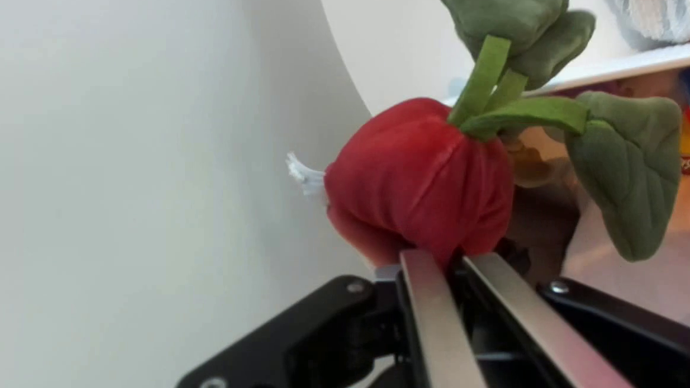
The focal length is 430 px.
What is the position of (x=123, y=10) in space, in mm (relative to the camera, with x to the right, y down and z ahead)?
(-290, -240, 575)

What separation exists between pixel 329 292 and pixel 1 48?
21.10 inches

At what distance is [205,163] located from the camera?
643 millimetres

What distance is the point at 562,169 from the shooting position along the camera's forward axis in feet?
1.306

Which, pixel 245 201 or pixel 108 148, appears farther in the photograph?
pixel 245 201

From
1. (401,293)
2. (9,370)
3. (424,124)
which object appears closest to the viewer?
(401,293)

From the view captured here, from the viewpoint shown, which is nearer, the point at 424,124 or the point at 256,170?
the point at 424,124

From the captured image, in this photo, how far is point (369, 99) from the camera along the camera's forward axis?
21.58 inches

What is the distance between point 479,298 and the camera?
0.128 metres

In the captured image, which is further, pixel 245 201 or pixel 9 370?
pixel 245 201

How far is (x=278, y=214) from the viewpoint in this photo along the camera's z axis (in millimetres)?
736

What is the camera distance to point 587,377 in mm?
78

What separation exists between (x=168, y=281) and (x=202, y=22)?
38.2cm

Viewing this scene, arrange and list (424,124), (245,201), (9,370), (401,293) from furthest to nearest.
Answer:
1. (245,201)
2. (9,370)
3. (424,124)
4. (401,293)

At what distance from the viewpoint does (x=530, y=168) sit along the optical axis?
0.389m

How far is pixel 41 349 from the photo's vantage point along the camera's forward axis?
19.06 inches

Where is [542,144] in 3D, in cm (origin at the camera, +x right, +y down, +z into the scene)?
(17.8, -4.4, 39.1)

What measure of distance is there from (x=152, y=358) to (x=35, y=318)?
0.150m

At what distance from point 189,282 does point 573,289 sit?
1.908 ft

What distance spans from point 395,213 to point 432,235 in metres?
0.014

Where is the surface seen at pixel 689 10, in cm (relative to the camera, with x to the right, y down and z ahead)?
(22.8, -12.1, 28.7)

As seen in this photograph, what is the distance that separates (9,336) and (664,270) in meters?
0.636

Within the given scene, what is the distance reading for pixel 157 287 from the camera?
58.2 cm
